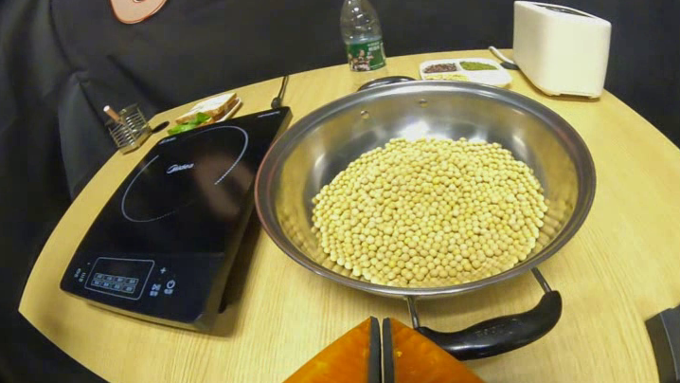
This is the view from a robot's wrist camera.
distance from camera to the spot at pixel (x=173, y=70)? (Unit: centimeters) Answer in JSON. -> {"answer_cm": 70.6}
The spot at pixel (x=617, y=237) or the sandwich: which one is nearer the camera? Answer in JSON. -> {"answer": "spot at pixel (x=617, y=237)"}
Where in the image do you see a white toaster, and how far from the camera (in centimeters)? Answer in JSON. -> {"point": [562, 48], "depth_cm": 28.2}
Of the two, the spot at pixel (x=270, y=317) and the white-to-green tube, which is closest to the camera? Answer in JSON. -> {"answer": null}
Locate the black induction cooktop and estimate the distance from the camera (centimeters). Answer in JSON. -> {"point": [176, 212], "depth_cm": 25.4}
Estimate the distance between the camera and the spot at pixel (x=130, y=188). (Unit: centimeters) Answer in JSON. -> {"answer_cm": 31.8}
Point to a steel pot, then give the depth in centimeters. Answer in JSON. -> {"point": [356, 127], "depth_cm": 29.0}
